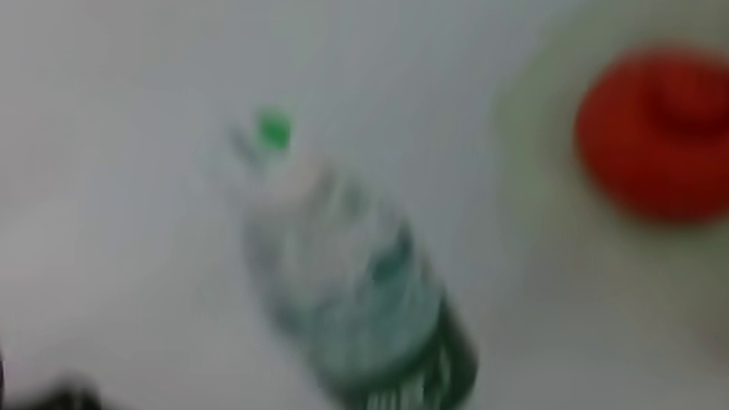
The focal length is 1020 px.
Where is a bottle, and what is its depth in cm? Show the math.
Pixel: (346, 282)
Endpoints: (269, 314), (412, 234)
Size in the image = sqrt((412 - 269)^2 + (314 - 234)^2) = 164 px
Physical size: about 5.3 cm
Distance from the camera = focal length * physical size / size in the image = 1020 * 5.3 / 164 = 33.0 cm
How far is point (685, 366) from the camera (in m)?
0.409
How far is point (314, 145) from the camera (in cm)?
55.1
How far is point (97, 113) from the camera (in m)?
0.611
